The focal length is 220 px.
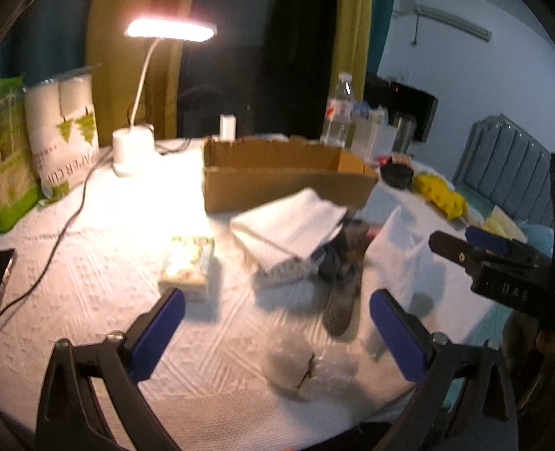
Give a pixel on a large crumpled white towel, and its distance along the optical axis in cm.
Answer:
(404, 255), 21.6 cm

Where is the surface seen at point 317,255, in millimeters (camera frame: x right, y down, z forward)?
(40, 30, 219)

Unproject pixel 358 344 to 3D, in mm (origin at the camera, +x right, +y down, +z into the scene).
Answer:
(74, 108, 172)

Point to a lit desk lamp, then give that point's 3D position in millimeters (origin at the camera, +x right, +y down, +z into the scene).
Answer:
(135, 149), at (-278, -151, 356)

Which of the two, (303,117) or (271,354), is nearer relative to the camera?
(271,354)

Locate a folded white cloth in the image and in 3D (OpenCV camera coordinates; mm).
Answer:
(288, 222), at (11, -3, 226)

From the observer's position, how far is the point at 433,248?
0.15 meters

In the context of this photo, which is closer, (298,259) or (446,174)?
(298,259)

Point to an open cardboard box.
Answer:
(288, 182)

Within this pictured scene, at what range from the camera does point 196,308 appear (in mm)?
179

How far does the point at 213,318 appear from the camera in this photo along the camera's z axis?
17.5cm

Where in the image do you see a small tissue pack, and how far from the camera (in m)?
(188, 258), 0.191 m

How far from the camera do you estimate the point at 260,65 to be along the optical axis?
800 millimetres

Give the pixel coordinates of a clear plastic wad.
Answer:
[306,367]

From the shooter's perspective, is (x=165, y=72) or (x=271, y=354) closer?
(x=271, y=354)

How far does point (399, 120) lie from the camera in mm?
557

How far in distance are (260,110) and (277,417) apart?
1.07 meters

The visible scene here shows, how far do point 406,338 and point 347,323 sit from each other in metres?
0.12

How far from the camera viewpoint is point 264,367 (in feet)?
0.42

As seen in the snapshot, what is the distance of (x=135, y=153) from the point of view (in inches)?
14.13

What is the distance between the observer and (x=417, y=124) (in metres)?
1.46

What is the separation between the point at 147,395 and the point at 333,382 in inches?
5.26

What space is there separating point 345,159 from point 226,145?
8.71 inches
